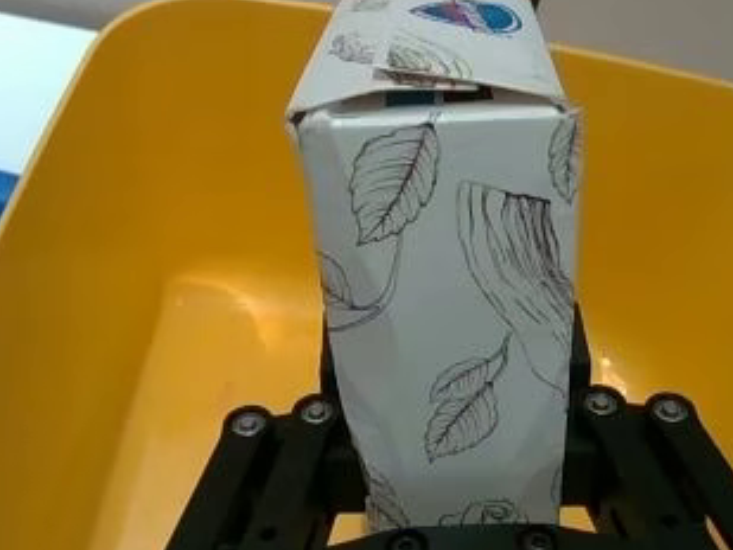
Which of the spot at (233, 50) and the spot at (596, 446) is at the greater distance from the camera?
spot at (233, 50)
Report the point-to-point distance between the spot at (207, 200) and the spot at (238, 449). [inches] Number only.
6.2
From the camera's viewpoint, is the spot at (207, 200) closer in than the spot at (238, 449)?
no
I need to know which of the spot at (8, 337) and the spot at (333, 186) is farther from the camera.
spot at (8, 337)
